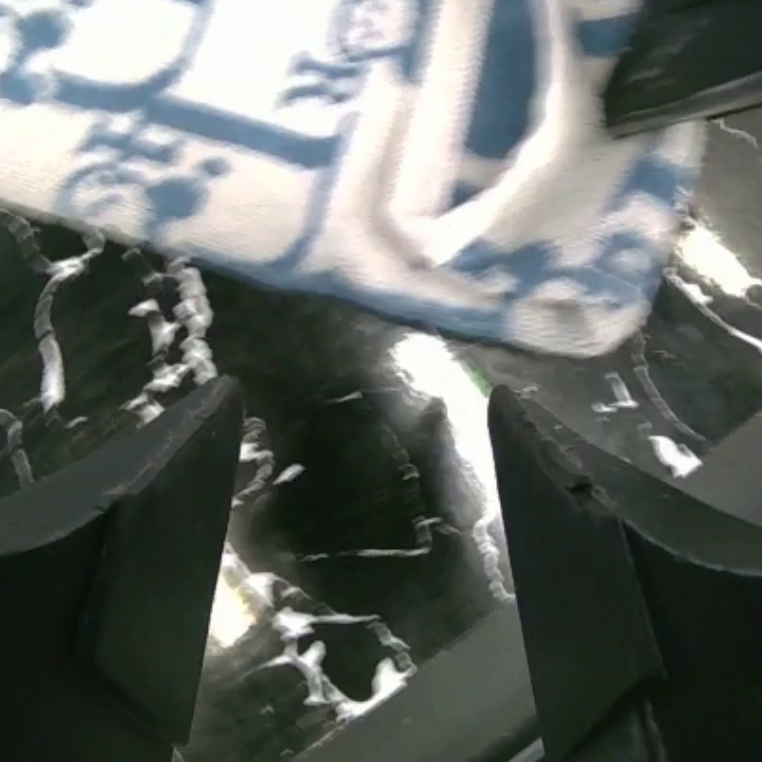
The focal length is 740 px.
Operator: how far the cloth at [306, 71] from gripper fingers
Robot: ~0.107 m
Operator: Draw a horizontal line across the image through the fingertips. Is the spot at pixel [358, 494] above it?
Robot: no
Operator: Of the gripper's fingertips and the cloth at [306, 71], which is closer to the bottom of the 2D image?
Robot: the gripper's fingertips
